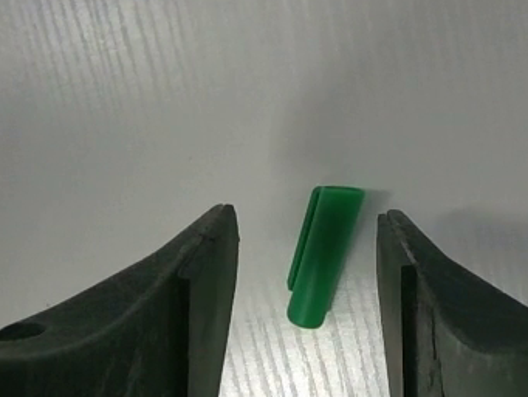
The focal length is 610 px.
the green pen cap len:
4cm
